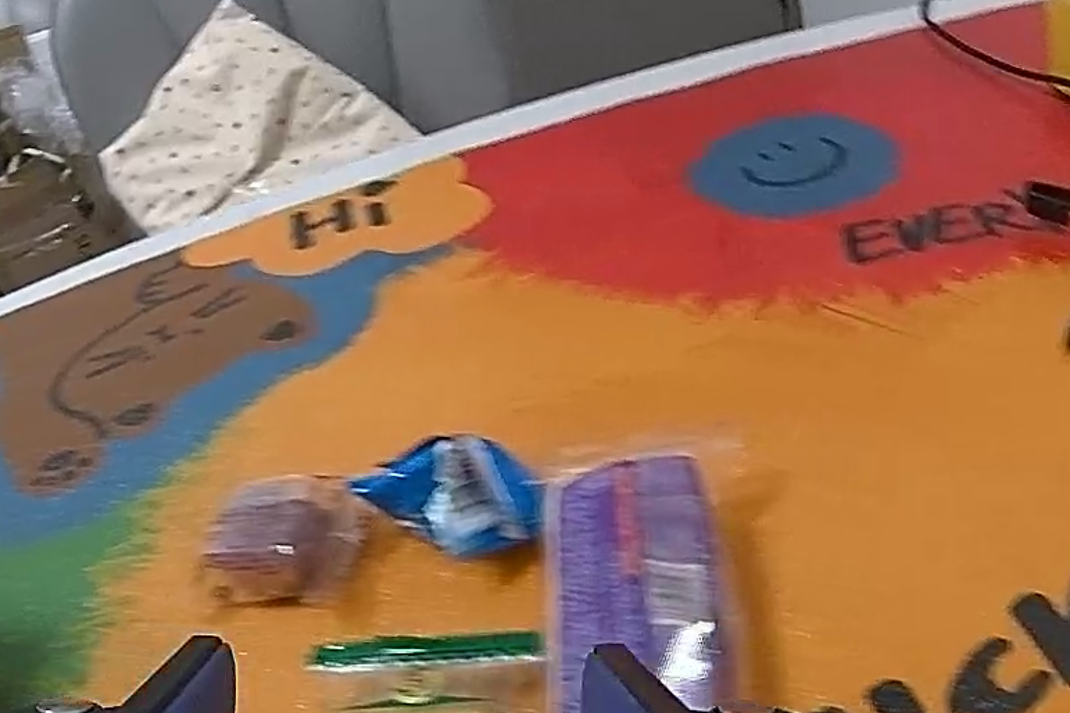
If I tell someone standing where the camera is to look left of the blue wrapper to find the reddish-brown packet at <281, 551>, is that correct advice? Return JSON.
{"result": "yes"}
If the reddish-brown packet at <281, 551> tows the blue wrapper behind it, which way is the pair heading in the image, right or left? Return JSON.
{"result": "left"}
